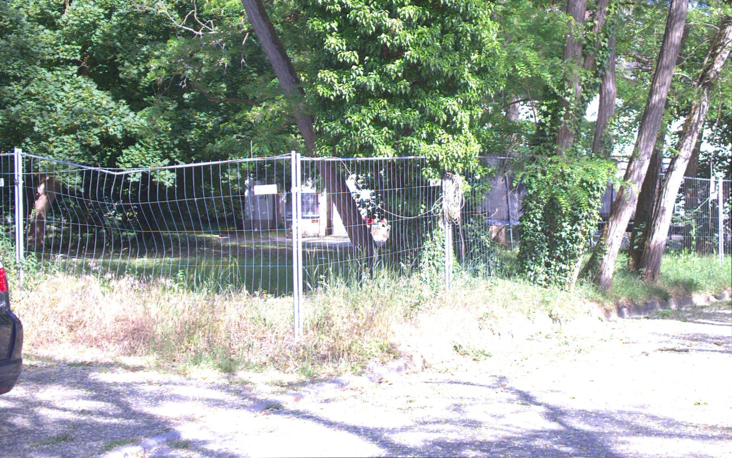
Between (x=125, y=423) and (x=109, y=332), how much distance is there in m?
4.06

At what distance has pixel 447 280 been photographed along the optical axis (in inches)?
667

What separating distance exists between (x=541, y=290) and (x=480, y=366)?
4.30 meters

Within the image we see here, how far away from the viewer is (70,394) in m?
10.6

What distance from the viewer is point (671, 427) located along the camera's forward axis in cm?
934

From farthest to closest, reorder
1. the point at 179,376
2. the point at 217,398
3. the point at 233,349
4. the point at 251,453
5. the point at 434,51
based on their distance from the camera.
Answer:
the point at 434,51, the point at 233,349, the point at 179,376, the point at 217,398, the point at 251,453

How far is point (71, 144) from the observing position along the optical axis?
3000 cm

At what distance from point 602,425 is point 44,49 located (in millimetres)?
23838

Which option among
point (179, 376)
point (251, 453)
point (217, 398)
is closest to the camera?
point (251, 453)

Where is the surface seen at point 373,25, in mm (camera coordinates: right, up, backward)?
(112, 2201, -14557)

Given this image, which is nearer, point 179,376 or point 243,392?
point 243,392

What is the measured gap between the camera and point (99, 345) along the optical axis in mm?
13279

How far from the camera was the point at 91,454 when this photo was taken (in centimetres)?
817

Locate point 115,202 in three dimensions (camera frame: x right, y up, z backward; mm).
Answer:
(-8201, 730, -43228)

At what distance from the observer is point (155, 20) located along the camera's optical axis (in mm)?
32691

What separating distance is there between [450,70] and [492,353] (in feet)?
10.5

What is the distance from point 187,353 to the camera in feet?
41.5

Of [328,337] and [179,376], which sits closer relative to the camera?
[179,376]

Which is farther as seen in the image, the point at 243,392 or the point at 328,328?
the point at 328,328

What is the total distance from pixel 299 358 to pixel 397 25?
165 inches

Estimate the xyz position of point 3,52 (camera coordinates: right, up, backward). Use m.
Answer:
(-8.42, 3.99, -30.59)

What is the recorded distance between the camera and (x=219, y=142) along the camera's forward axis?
31468 millimetres

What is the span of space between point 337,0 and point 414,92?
137 cm
